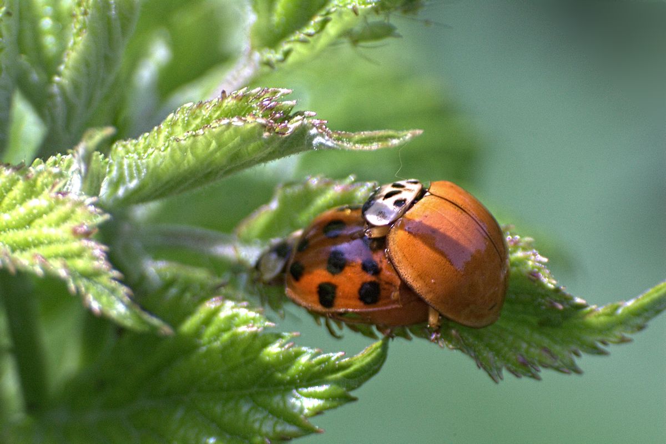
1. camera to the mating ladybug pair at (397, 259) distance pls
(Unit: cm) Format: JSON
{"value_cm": 5.0}
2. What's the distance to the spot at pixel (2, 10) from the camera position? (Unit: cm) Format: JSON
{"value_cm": 4.7}
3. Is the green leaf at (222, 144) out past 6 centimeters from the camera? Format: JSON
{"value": false}
